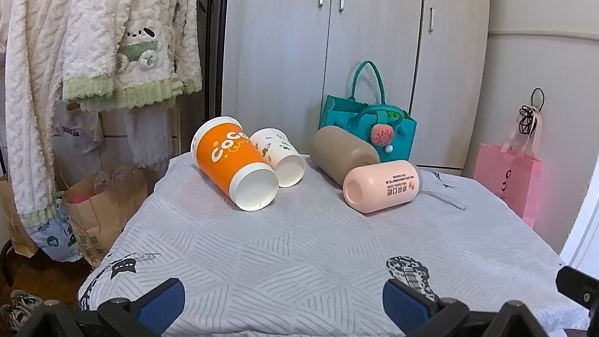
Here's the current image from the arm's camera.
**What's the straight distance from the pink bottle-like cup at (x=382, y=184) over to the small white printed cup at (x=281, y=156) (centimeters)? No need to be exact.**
Somewhere around 14 cm.

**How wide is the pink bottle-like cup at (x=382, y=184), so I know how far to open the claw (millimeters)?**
It measures about 58 mm.

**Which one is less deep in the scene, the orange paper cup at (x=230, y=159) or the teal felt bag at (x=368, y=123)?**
Pretty sure it's the orange paper cup.

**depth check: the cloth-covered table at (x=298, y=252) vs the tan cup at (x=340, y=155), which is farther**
The tan cup is further.

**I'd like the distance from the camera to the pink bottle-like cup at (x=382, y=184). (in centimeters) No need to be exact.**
Maybe 37 cm.

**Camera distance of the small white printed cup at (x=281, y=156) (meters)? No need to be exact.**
Maybe 0.42 m.

